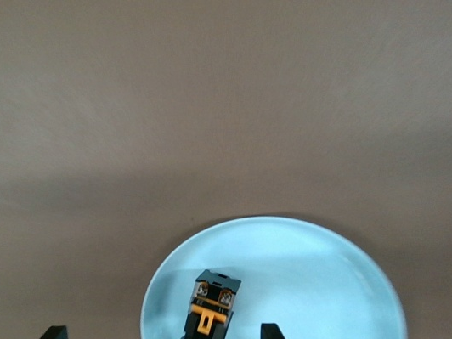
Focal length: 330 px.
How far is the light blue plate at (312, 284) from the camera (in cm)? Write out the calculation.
Actual size ≈ 18.4 cm
Edge pixels: (141, 332), (390, 286)
Apparent size = √((390 - 141)² + (332 - 286)²) = 253 px
Distance from the camera = focal length · actual size / apparent size = 330 · 18.4 / 253 = 24.0 cm
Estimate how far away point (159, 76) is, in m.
0.230
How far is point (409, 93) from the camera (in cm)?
20.4
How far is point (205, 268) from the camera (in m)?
0.256
